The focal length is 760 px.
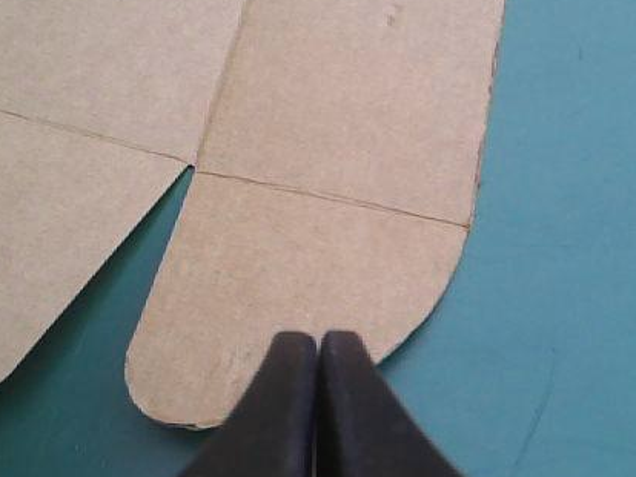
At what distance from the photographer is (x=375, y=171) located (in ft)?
0.806

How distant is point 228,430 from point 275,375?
1.4cm

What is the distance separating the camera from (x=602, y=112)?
266 millimetres

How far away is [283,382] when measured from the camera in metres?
0.100

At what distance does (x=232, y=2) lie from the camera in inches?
10.73

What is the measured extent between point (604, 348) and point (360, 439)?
0.555ft

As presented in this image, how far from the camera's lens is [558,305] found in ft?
0.791

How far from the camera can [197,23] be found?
26.8 cm

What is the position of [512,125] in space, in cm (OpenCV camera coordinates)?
(6.8, -4.0, 26.3)

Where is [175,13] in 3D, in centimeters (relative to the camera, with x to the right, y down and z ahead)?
(-5.1, -8.2, 27.0)

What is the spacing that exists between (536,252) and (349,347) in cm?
15.2

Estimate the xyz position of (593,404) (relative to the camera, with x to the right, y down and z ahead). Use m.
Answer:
(0.080, 0.048, 0.227)

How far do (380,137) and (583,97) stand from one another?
0.077 m

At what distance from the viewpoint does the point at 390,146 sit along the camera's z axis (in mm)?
250

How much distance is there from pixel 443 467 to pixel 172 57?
0.209 m

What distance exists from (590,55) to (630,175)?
4.9cm

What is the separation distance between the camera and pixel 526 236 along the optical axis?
249mm

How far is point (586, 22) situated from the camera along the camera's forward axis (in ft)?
0.923
